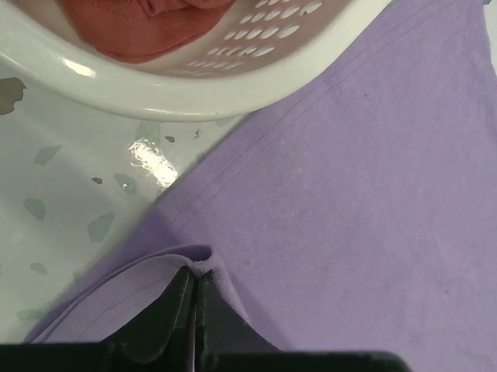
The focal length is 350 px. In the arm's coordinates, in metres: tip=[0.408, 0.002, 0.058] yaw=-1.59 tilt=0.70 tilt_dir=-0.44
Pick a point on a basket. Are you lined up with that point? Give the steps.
Basket: pixel (280, 53)
Going straight down, the gripper lands at: (172, 245)
Gap right in the picture ≈ 0.016 m
Gap up in the picture ≈ 0.082 m
Picture right, in the arm's axes = (cos(yaw), sin(yaw)) = (cos(-1.59), sin(-1.59)) = (-0.019, -1.000)
Picture up, in the arm's axes = (-sin(yaw), cos(yaw)) = (1.000, -0.019)
Move = gap right × picture right + gap up × picture up = 0.016 × (-0.019, -1.000) + 0.082 × (1.000, -0.019) = (0.082, -0.018) m
Goal = tip + move = (0.408, 0.002) + (0.082, -0.018) = (0.490, -0.016) m
Length of the move = √(0.082² + (-0.018)²) = 0.084 m
Lined up (within 0.02 m)? 0.084 ≥ 0.02, so no
